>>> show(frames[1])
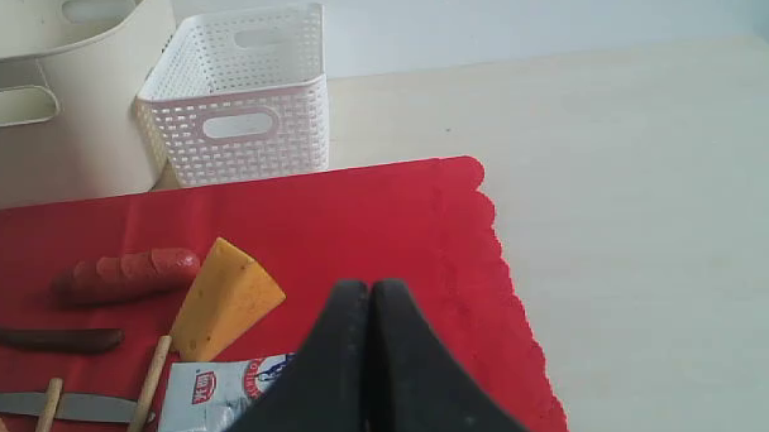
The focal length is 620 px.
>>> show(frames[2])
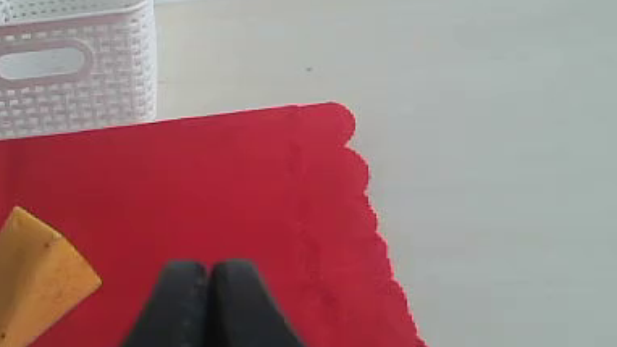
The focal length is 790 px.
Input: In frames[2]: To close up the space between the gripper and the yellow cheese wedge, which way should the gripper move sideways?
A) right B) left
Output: B
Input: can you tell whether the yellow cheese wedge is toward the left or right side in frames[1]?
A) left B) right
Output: A
